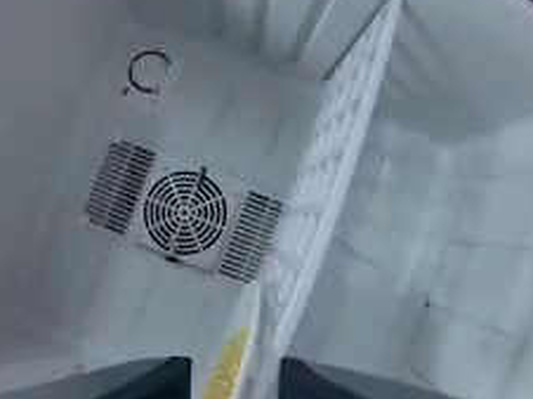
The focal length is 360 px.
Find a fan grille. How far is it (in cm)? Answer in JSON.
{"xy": [185, 213], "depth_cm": 34.5}
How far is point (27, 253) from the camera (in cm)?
31.5
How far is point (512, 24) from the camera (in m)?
0.175
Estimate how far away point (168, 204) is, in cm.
34.5
